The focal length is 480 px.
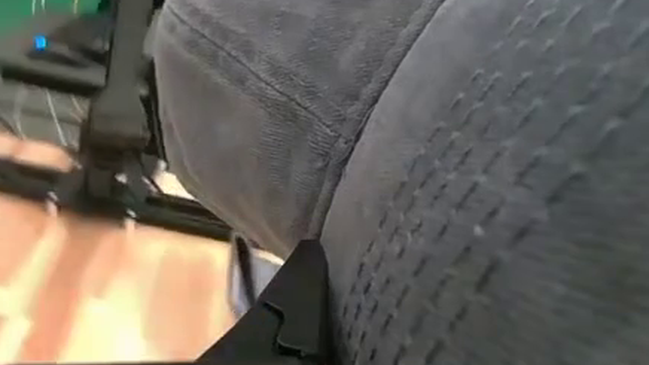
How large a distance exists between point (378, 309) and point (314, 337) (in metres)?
0.014

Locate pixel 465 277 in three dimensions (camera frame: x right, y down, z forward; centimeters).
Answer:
(1.8, 1.3, 6.5)

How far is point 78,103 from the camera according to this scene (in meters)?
1.023

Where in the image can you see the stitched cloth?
(432, 279)

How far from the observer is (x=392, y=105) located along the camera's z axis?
0.293 feet

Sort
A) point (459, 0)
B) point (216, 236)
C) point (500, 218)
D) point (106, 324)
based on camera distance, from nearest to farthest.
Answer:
point (500, 218)
point (459, 0)
point (106, 324)
point (216, 236)

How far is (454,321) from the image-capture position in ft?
0.215

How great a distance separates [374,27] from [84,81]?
41.96 inches

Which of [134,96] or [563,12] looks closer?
[563,12]

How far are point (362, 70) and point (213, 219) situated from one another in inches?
27.15

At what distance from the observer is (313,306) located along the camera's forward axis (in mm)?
73

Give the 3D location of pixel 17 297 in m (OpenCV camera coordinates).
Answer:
(-0.331, 0.124, 0.496)

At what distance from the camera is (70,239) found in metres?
0.614

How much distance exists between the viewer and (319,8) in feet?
0.346

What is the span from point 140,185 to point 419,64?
69.3 centimetres

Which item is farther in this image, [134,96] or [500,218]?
[134,96]

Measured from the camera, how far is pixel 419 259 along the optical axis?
7.2 centimetres

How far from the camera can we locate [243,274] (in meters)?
0.539
